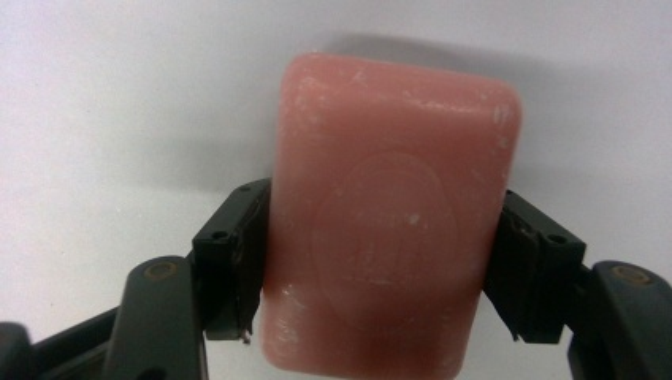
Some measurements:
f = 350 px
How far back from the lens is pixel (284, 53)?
96mm.
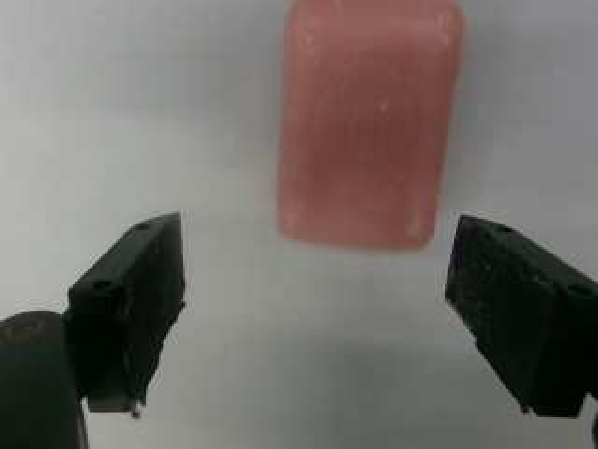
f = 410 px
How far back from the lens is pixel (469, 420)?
181mm.
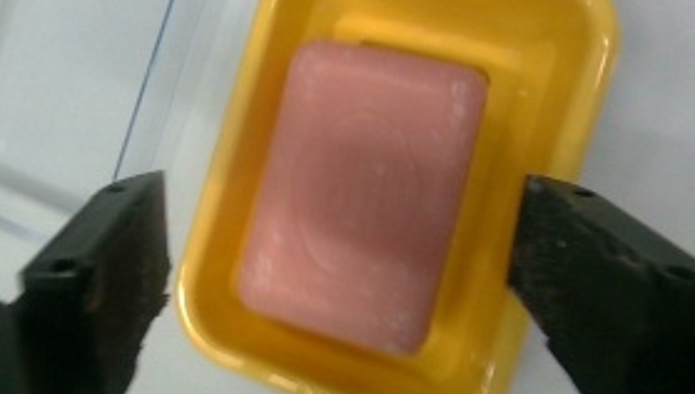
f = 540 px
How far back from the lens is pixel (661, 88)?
170mm.
